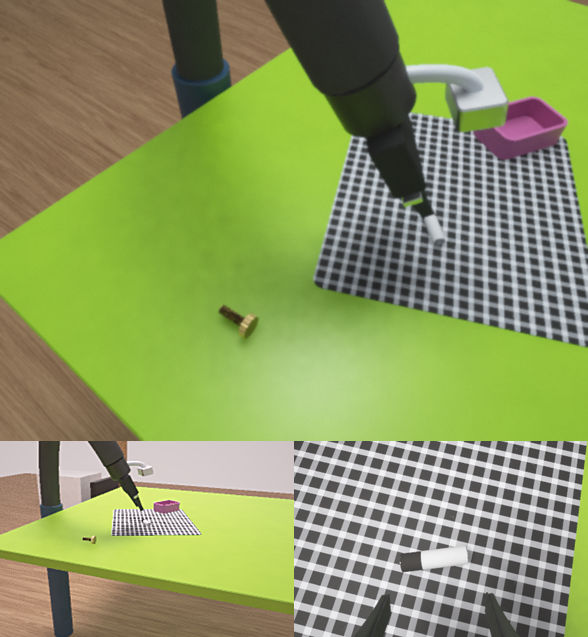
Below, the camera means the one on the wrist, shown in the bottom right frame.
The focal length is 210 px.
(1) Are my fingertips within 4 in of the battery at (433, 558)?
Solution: Yes.
